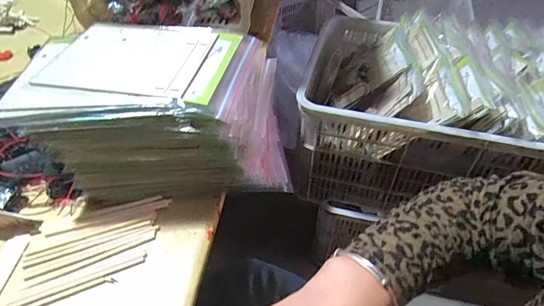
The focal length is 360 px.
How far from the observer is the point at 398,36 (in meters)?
0.834

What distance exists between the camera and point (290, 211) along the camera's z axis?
1003 millimetres

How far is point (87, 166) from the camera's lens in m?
0.419

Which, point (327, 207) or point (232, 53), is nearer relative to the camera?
point (232, 53)

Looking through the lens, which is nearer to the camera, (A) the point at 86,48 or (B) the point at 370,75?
(A) the point at 86,48

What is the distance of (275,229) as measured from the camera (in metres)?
1.033

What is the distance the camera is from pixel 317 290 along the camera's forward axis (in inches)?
11.11

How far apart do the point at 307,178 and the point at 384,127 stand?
0.255 m

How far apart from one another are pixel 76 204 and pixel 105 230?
0.067 meters

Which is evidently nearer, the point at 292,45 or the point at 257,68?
the point at 257,68

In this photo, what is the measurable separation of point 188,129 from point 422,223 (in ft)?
0.812

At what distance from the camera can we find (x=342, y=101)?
865mm

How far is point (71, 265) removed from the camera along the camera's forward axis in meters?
0.403

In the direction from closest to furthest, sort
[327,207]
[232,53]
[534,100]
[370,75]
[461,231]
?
[461,231] < [232,53] < [534,100] < [370,75] < [327,207]

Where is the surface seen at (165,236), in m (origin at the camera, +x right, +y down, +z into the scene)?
(-0.128, 0.100, 0.428)

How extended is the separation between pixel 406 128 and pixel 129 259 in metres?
0.552

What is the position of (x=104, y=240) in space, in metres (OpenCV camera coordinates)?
(-0.198, 0.104, 0.420)

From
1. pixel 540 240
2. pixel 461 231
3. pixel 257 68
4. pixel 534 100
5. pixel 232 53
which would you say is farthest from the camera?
pixel 534 100

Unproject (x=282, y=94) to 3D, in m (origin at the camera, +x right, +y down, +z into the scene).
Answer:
(0.044, -0.242, 1.493)

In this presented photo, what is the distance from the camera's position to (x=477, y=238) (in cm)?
34.4

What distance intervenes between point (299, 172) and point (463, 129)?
0.372 metres

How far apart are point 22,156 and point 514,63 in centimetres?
92.0

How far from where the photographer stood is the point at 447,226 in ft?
1.148
